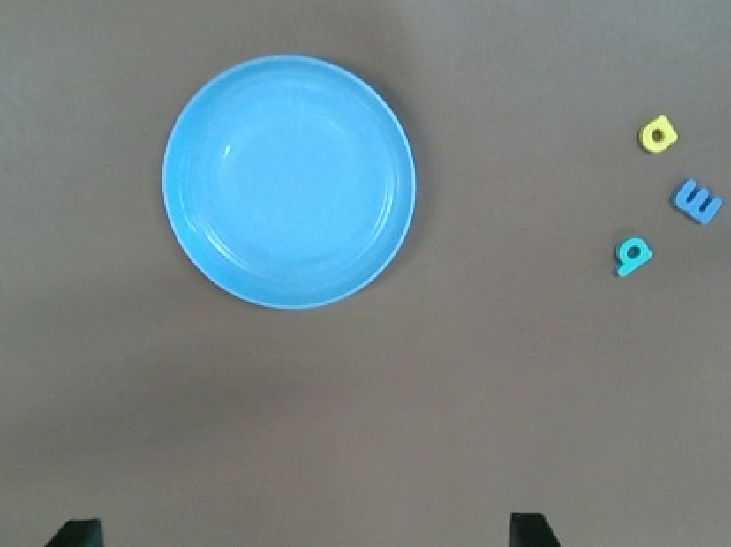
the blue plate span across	0.195 metres
